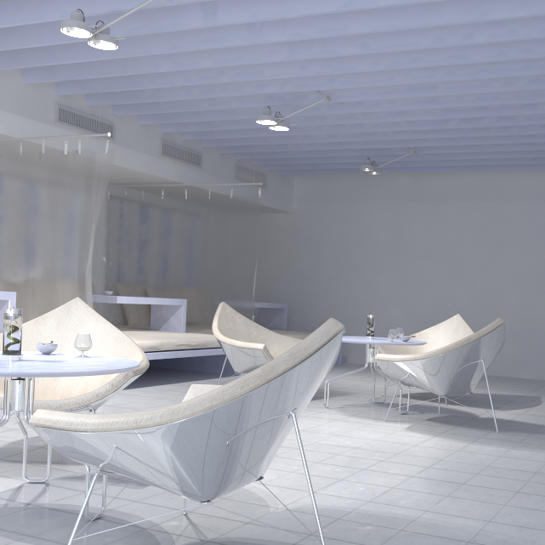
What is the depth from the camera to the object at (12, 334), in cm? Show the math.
Opposite edges: (13, 307), (11, 355)
Real size across the view ≈ 17.3 cm
Apparent size = √((13 - 11)² + (355 - 307)²) = 48 px
Focal length ≈ 750 px
Depth = focal length × real size / apparent size = 750 × 17.3 / 48 = 270.3 cm
